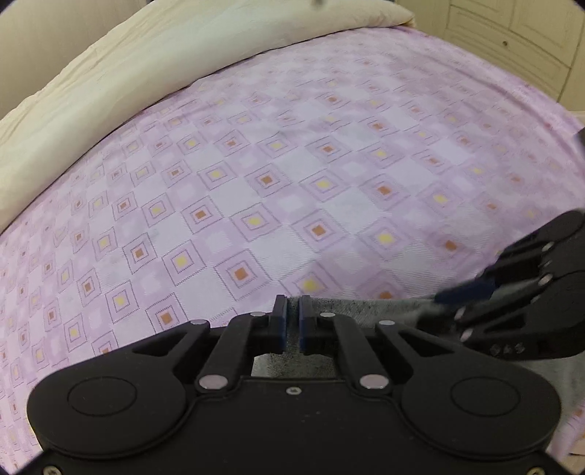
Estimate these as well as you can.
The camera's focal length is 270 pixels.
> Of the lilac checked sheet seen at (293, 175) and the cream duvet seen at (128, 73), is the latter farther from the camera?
yes
